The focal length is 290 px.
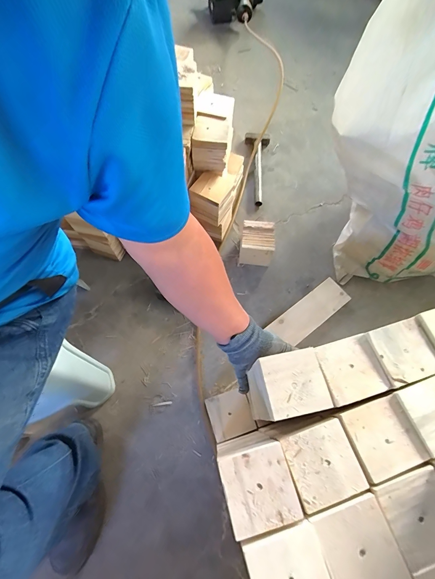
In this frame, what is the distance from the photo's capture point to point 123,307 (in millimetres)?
818

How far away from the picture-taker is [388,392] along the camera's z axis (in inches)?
17.39

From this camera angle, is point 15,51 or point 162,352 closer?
point 15,51

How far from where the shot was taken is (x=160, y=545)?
23.18 inches

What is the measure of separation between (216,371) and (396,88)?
2.353 feet

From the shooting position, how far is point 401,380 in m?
0.446

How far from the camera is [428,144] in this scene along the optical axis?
673mm

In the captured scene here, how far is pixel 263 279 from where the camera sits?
34.28 inches

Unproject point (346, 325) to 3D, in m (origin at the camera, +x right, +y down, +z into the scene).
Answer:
(0.359, 0.102, 0.804)

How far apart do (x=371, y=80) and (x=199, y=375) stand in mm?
751

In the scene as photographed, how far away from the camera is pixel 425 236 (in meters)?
0.708

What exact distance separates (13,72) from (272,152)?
116.2 cm

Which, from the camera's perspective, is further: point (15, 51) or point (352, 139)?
point (352, 139)

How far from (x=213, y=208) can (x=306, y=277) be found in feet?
1.183

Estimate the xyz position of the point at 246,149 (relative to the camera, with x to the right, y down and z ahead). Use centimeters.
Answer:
(11.5, -56.0, 115.2)

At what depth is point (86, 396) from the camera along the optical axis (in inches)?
25.24

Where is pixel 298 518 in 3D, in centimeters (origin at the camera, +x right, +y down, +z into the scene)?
(10.5, 29.8, 37.3)

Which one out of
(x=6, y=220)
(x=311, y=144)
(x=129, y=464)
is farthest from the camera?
(x=311, y=144)

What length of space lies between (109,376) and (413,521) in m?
0.631

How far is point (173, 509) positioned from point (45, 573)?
10.85 inches

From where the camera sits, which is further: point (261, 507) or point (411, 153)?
point (411, 153)

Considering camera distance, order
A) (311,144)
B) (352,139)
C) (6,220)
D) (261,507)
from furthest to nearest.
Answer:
1. (311,144)
2. (352,139)
3. (261,507)
4. (6,220)

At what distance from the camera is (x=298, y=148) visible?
1.192 meters
